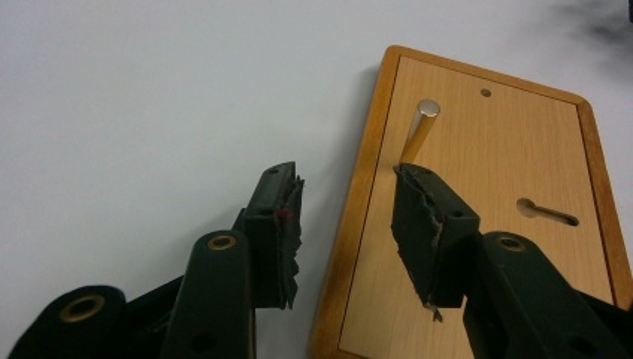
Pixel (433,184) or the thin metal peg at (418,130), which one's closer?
It looks like pixel (433,184) is nearer.
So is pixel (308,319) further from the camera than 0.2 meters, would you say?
no
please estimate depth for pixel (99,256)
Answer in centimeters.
Its depth is about 13.3 centimeters.
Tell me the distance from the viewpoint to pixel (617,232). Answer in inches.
Roughly 5.5 inches from the viewpoint.
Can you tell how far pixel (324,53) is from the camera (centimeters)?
Estimated at 20.8 centimeters.
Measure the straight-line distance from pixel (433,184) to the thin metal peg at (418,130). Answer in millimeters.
Best guess: 32 millimeters.
